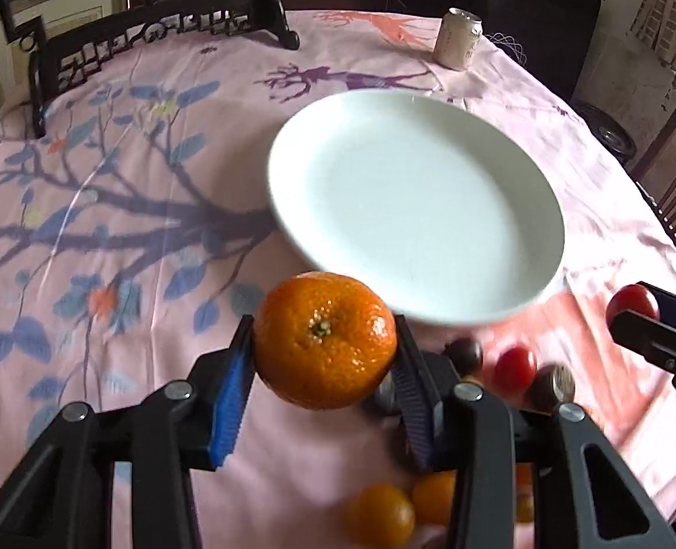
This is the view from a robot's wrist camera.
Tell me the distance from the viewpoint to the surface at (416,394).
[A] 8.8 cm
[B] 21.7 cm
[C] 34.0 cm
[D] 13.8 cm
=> [A] 8.8 cm
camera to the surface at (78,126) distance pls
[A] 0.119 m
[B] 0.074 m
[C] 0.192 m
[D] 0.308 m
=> [D] 0.308 m
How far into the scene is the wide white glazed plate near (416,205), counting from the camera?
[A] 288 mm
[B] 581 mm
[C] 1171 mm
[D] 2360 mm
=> [A] 288 mm
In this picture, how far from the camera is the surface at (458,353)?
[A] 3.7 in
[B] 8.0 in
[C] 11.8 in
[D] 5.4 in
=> [B] 8.0 in
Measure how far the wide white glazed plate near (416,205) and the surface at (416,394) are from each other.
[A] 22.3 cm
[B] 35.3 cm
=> [A] 22.3 cm
